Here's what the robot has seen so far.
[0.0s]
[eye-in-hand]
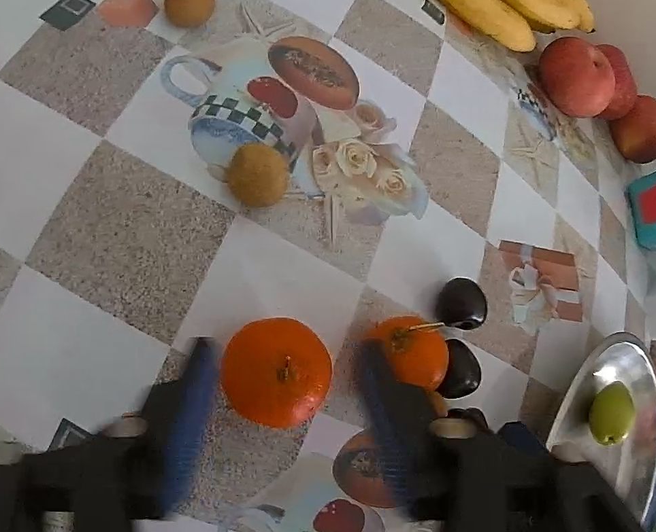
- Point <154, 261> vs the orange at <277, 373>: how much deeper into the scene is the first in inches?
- 1.3 inches, approximately.
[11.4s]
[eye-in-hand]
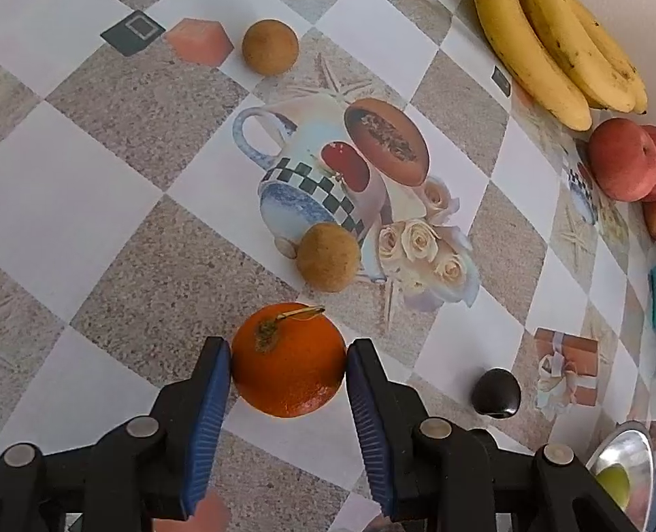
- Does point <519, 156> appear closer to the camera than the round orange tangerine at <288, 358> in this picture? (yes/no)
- no
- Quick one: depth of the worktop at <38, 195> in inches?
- About 4.9 inches from the camera.
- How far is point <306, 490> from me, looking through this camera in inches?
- I'd say 6.0 inches.
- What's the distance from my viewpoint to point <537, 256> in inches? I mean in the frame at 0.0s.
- I'd estimate 10.0 inches.
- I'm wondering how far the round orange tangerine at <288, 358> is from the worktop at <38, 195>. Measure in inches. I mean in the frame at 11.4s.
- The distance is about 4.2 inches.
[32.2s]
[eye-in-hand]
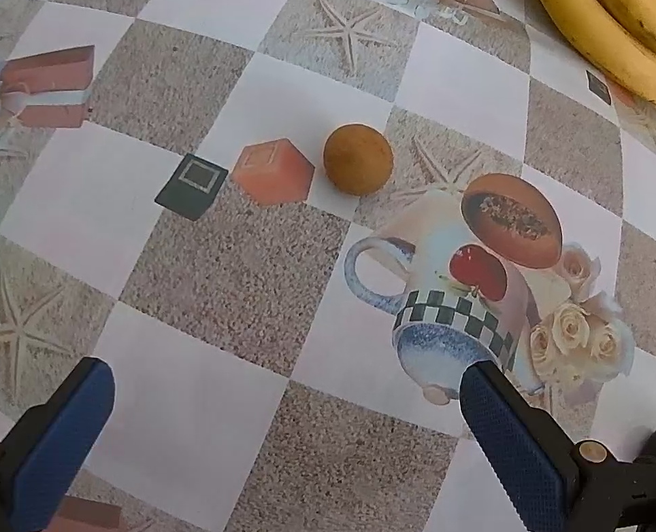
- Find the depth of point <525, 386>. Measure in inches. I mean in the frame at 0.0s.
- Looks like 9.1 inches.
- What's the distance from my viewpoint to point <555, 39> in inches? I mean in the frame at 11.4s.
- It's roughly 9.5 inches from the lens.
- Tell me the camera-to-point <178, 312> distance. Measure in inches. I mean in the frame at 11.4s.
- Point <178, 312> sits about 5.6 inches away.
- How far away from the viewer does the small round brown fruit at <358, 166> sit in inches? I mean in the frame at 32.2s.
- About 5.6 inches.
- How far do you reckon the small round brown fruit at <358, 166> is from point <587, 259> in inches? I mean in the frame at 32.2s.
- The distance is about 4.6 inches.
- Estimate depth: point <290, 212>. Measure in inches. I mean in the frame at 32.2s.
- Its depth is about 6.0 inches.
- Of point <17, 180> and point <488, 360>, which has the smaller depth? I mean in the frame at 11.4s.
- Should be point <17, 180>.
